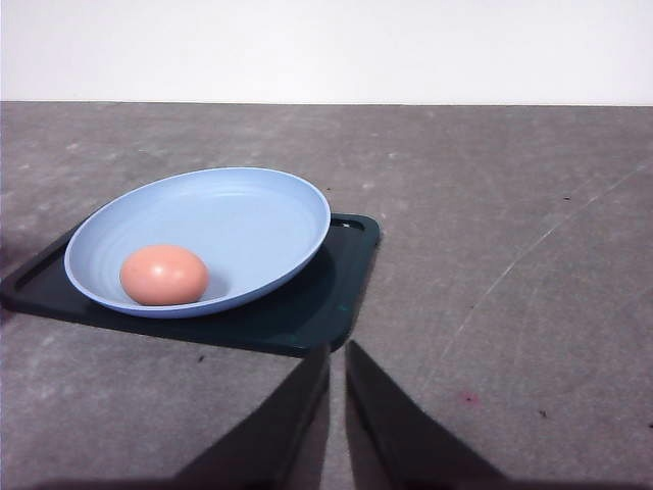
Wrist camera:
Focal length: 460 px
The spot at (480, 104) appears at a camera distance of 68.4 centimeters.
Weighing the spot at (187, 301) against the spot at (517, 232) for camera distance, the nearer is the spot at (187, 301).
The spot at (179, 289) sits 29.6 centimeters from the camera.
The camera sees the spot at (239, 100) at a depth of 74.7 centimeters.
The spot at (411, 294) lies at roughly 32.6 centimeters from the camera.
